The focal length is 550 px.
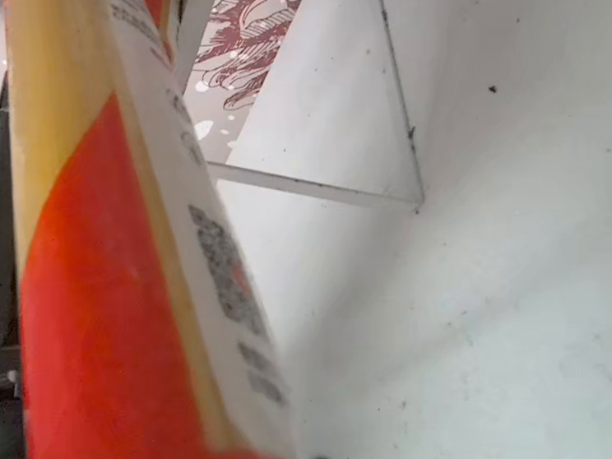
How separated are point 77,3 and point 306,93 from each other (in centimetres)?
43.9

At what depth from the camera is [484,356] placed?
286mm

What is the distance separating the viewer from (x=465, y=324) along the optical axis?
30.1cm

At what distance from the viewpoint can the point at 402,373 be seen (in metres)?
0.34

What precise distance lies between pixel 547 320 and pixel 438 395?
7.7 cm

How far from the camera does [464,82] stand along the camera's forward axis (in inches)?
12.74

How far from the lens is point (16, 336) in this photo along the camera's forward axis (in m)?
0.16

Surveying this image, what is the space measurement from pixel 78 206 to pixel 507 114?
245mm

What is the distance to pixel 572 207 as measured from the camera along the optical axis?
0.828 feet

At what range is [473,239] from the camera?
302 millimetres

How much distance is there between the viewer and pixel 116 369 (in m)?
0.07

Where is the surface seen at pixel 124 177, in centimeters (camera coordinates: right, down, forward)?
(-3.1, -0.8, 9.1)

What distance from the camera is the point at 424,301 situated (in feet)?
1.09

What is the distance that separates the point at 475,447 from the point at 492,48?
0.18m

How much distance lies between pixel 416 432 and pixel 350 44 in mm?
277

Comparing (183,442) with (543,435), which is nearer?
(183,442)

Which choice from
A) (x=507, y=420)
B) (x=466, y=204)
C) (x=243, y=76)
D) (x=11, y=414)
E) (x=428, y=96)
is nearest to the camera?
(x=11, y=414)

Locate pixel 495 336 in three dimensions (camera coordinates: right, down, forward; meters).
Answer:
(0.079, 0.043, 0.282)

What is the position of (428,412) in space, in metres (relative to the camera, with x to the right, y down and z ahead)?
(0.056, 0.085, 0.317)

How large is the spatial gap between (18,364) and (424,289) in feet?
0.74

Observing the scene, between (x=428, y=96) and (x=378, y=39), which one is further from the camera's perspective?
(x=378, y=39)

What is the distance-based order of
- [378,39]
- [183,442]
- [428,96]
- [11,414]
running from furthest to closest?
1. [378,39]
2. [428,96]
3. [11,414]
4. [183,442]

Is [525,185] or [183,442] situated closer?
[183,442]
